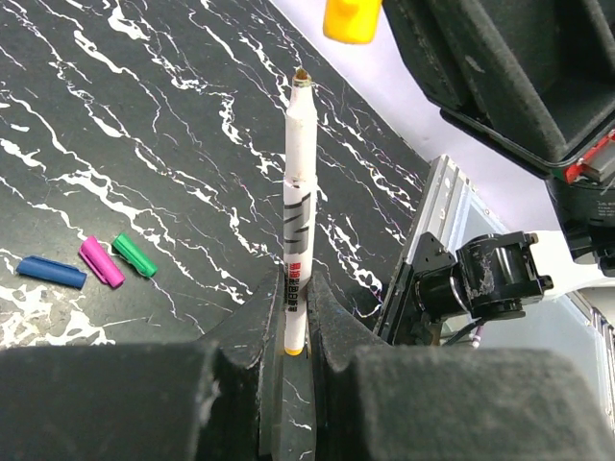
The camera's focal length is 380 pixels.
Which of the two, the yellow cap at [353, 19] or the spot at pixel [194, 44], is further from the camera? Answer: The spot at pixel [194, 44], I'd say.
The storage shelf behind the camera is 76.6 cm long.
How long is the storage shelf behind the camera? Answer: 76.6 cm
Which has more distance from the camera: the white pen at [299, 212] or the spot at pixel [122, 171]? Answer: The spot at pixel [122, 171] is more distant.
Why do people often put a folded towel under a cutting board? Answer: A damp towel under the board helps keep it from sliding while they chop.
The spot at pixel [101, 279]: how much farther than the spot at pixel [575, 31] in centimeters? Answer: 19.4cm.
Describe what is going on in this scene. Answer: A dark gripper is holding a white marker upright with its tip uncovered, above a black surface with white marble veins. Blue, pink and green caps lie on the surface to the left. Another piece of black robotic equipment is on the right, with a yellow piece near it at the top.
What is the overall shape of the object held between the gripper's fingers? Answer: Long, thin cylinder
